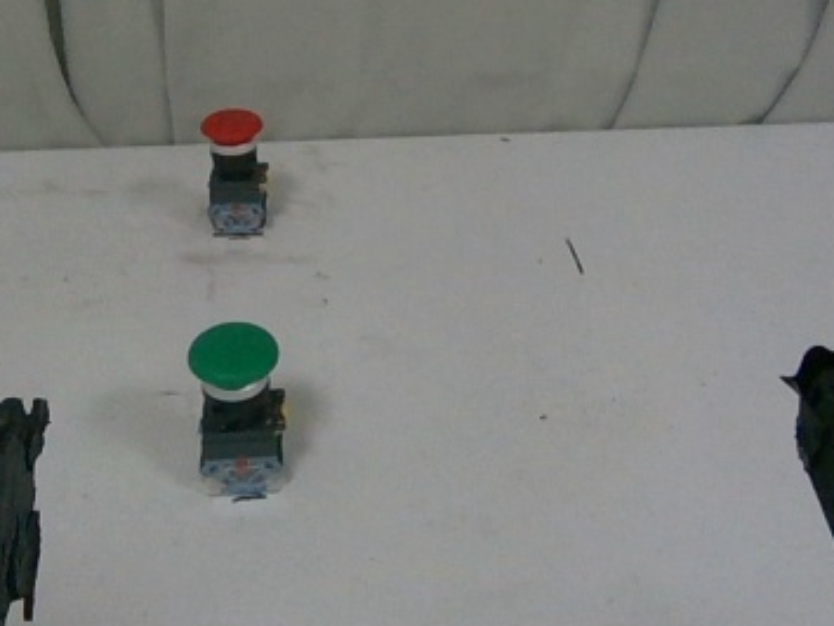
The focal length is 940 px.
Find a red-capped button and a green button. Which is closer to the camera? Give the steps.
Red-capped button: pixel (227, 128), depth ≈ 57.8 cm
Green button: pixel (234, 356), depth ≈ 39.4 cm
Comparison: 39.4 < 57.8
Closer: green button
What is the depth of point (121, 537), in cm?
40.6
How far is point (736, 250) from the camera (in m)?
0.577
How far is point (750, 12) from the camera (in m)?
0.644
